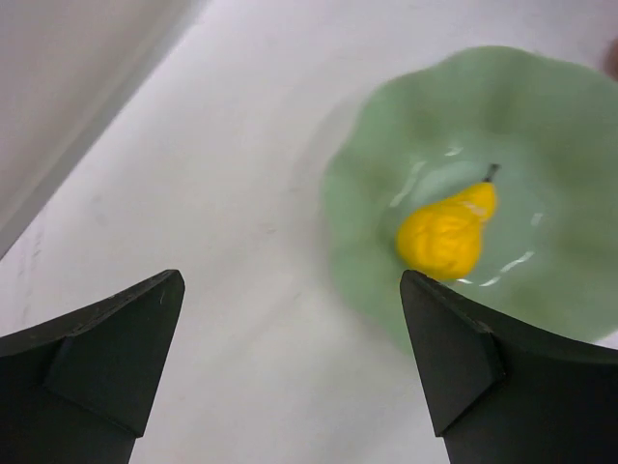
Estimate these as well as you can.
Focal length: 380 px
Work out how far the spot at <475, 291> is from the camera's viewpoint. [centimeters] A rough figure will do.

30 cm

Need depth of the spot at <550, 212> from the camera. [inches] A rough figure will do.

11 in

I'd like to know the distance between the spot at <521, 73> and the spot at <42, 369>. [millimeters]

305 mm

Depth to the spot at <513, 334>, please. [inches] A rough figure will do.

3 in

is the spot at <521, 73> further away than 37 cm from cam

No

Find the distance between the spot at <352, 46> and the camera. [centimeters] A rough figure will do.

33 cm

